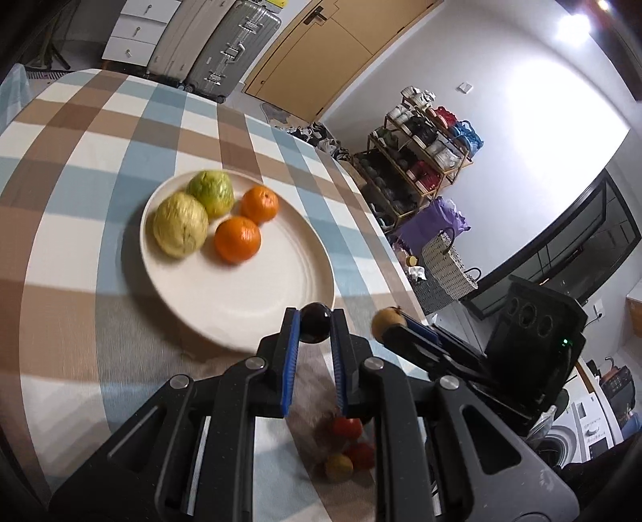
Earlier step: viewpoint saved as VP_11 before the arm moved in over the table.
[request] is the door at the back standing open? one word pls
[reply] No
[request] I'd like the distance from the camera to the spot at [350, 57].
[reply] About 242.7 cm
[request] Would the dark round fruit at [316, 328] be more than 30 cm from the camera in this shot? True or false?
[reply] False
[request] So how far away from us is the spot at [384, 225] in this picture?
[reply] About 211.0 cm
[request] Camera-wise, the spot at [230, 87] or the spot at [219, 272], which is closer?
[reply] The spot at [219, 272]
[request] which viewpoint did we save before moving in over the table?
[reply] The saved viewpoint was VP_11.
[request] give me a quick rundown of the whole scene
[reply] A round table with a checkered cloth holds a plate with two oranges and two greenish fruits, and a black gripper is reaching in with some small round items near its jaws. Behind it there's a loaded shoe rack against a white wall, a wooden door, suitcases and a white drawer unit. A front-loading washer is partly visible at the lower right.
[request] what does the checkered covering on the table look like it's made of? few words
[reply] Woven fabric, probably cotton
